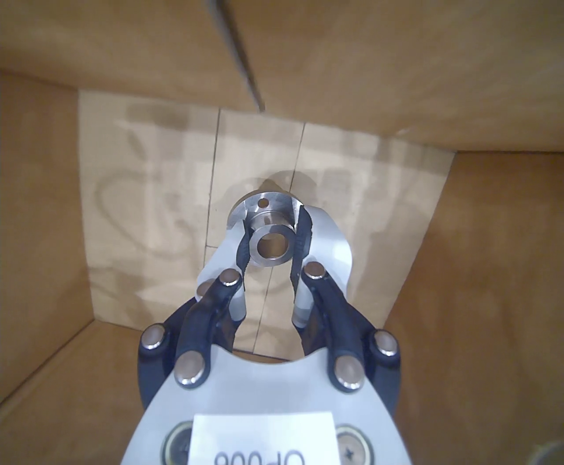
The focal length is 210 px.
depth at pixel (480, 423) (inches): 3
pixel (373, 306) depth (inches): 7
distance from camera to pixel (135, 92) (inches): 5
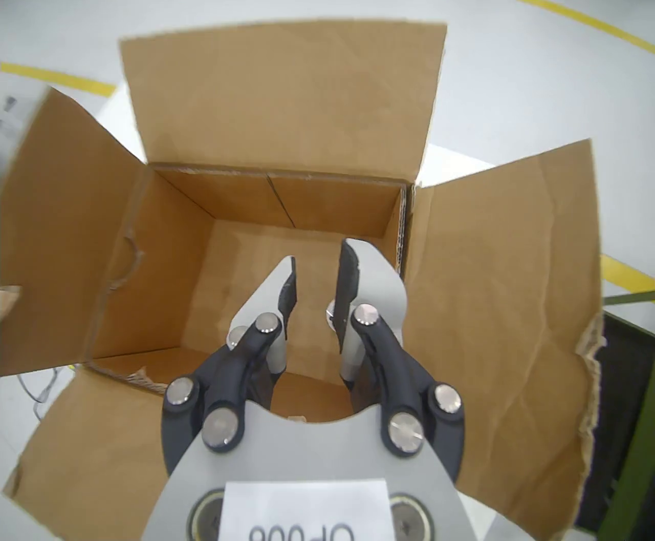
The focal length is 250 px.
depth at pixel (363, 106) (inches): 8
pixel (326, 333) depth (inches): 14
distance from camera to pixel (431, 108) (inches): 8
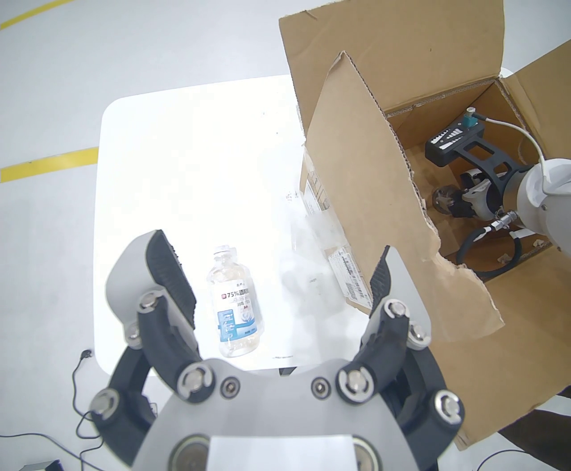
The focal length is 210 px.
depth at pixel (409, 103) (inches): 11
pixel (493, 99) depth (inches): 11
distance from camera to pixel (313, 29) (inches): 8
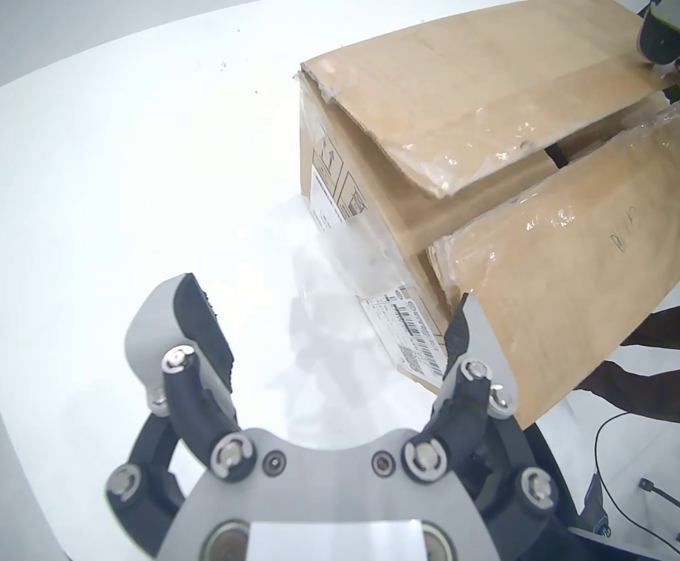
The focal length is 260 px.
depth at pixel (105, 336) (inches): 10
pixel (385, 405) depth (inches): 11
distance from camera to pixel (101, 63) (inches): 11
